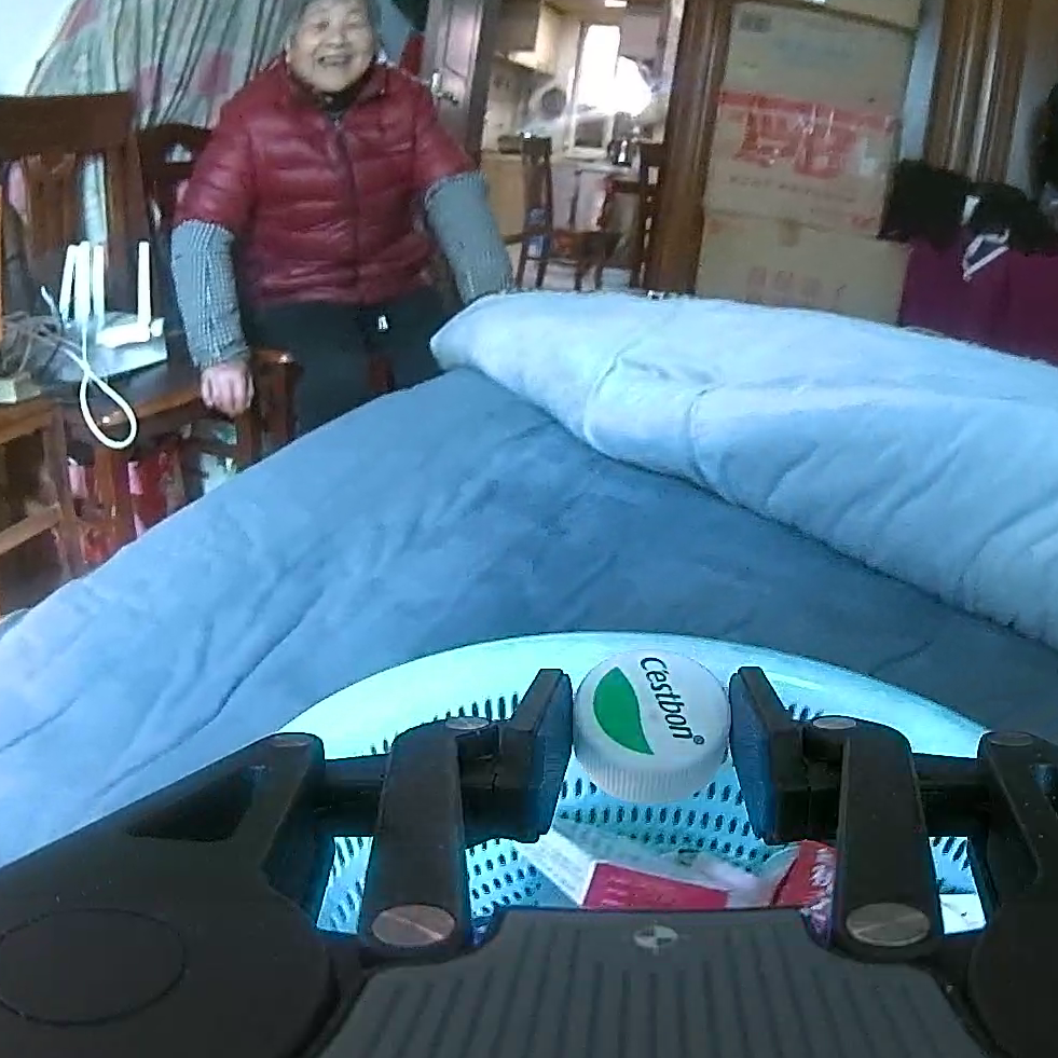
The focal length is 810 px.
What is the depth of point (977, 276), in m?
1.51
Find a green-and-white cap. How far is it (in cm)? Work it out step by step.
Location: (646, 716)
Edges: (573, 717), (727, 736)
Size in pixels = sqrt((727 - 573)^2 + (736 - 717)^2) = 155 px
Actual size ≈ 2.6 cm
Distance from the camera = focal length * actual size / size in pixels = 810 * 2.6 / 155 = 13.6 cm
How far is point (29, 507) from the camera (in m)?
1.11
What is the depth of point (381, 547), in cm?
65.6
